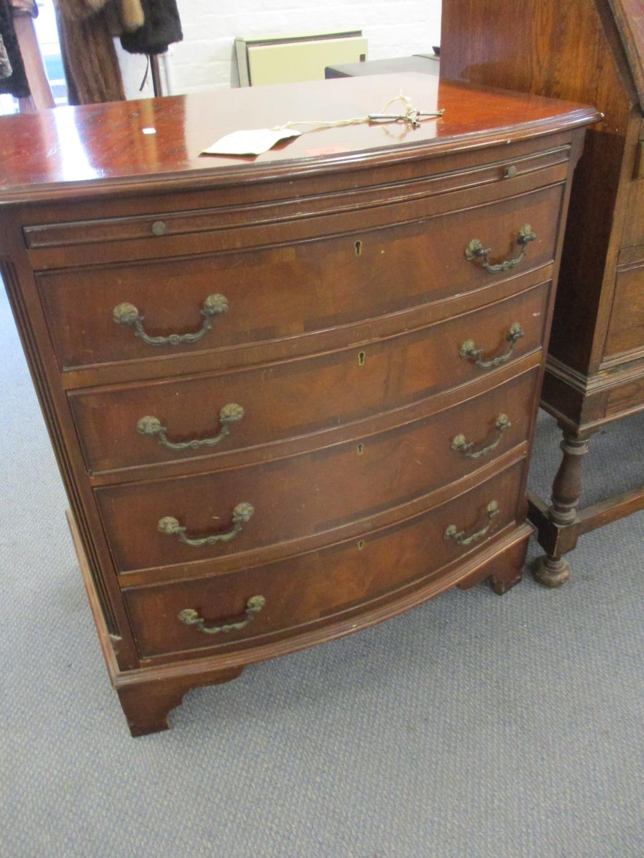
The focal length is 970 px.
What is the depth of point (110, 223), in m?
1.050
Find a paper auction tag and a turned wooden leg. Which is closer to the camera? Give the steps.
Paper auction tag: pixel (249, 142), depth ≈ 113.8 cm
Turned wooden leg: pixel (563, 511), depth ≈ 166.4 cm
Depths: 113.8 < 166.4
Answer: paper auction tag
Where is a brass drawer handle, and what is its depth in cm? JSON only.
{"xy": [173, 339], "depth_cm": 111.9}
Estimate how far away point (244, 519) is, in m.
1.279
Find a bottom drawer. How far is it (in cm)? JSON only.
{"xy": [319, 576], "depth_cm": 140.6}
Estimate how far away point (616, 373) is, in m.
1.505
